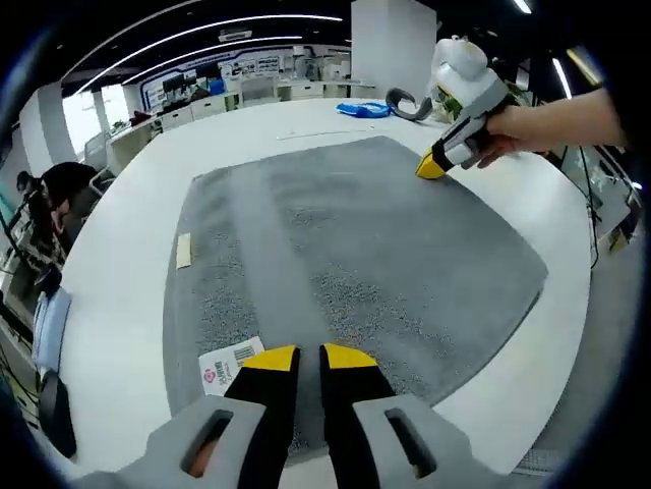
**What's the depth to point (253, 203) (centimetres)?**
22.9 cm.

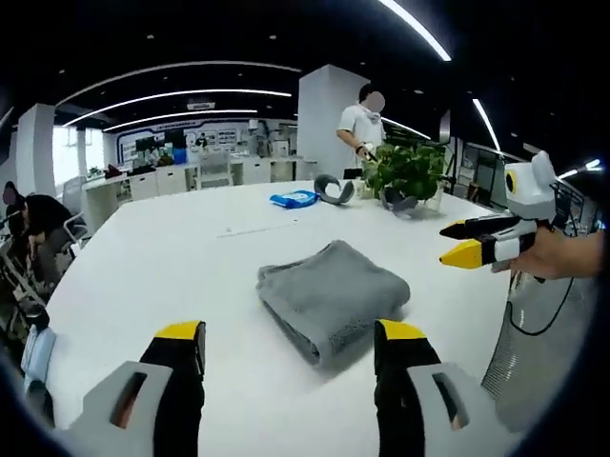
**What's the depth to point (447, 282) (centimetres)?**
32.8 cm.

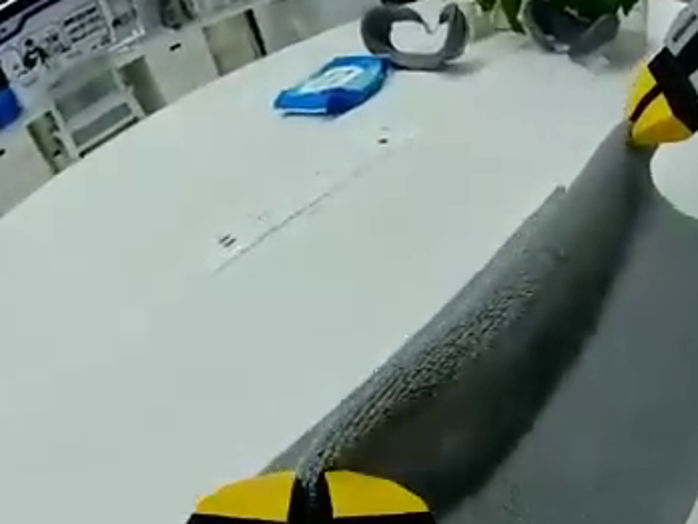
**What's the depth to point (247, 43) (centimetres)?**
346.8 cm.

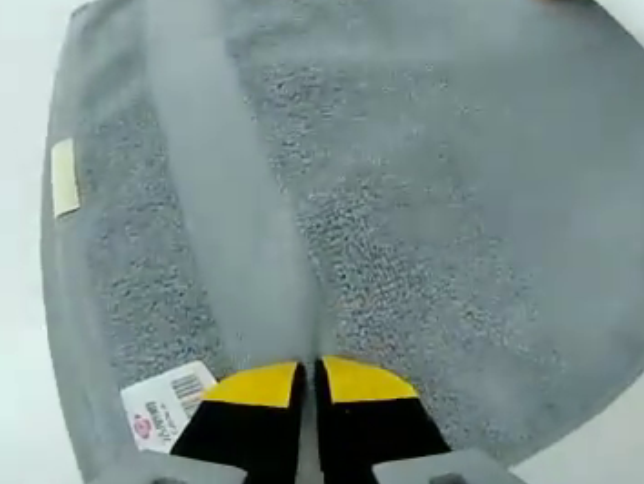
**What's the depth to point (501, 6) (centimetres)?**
18.5 cm.

